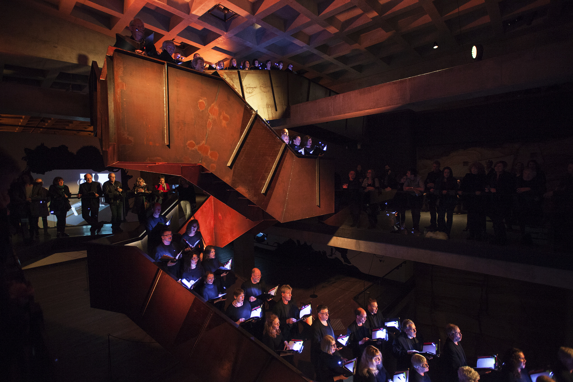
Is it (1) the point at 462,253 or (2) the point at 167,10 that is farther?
(2) the point at 167,10

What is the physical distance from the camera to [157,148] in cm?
476

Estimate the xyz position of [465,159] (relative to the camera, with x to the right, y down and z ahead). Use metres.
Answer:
(8.29, -1.47, 12.65)

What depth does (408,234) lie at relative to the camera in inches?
294

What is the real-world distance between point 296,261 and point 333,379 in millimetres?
10225

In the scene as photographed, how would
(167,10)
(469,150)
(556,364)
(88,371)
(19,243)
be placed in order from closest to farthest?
(556,364), (88,371), (19,243), (167,10), (469,150)

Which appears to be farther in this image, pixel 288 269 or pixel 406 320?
pixel 288 269

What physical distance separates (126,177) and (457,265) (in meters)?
13.6

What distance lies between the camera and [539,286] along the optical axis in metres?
10.7

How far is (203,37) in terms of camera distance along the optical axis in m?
11.6

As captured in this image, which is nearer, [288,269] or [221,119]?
[221,119]

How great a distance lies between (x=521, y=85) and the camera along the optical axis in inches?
248

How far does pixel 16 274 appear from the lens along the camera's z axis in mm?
1117

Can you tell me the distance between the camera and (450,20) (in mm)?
10461

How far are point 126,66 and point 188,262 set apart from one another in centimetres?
404

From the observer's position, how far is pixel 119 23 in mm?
9375

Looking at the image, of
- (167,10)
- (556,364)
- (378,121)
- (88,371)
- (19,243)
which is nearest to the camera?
(556,364)

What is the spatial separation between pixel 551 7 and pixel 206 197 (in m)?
13.0

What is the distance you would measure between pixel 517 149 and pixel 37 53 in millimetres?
17878

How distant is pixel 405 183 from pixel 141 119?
257 inches

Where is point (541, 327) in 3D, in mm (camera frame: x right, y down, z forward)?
(9716, 5202, 10430)

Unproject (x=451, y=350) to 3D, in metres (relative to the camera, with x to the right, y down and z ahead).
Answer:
(3.08, 2.97, 5.10)

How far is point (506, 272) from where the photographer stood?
19.9 ft
